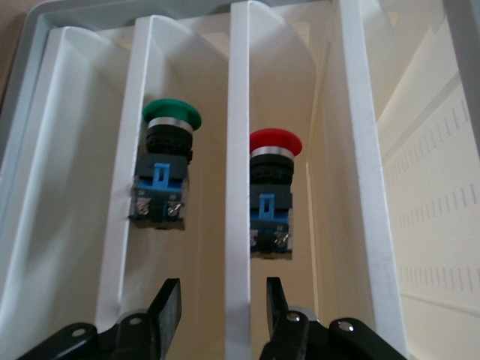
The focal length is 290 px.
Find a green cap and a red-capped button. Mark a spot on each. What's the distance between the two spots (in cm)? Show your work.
Green cap: at (163, 108), depth ≈ 17.9 cm
Red-capped button: at (280, 138), depth ≈ 17.7 cm
Offset across the image ≈ 7.4 cm
Depth offset = 17.9 - 17.7 = 0.2 cm
Straight-line distance = √(offset across the image² + depth offset²) = √(7.4² + 0.2²) = 7.4 cm
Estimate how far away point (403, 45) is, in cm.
21.4
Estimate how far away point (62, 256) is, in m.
0.20
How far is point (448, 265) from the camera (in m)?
0.20
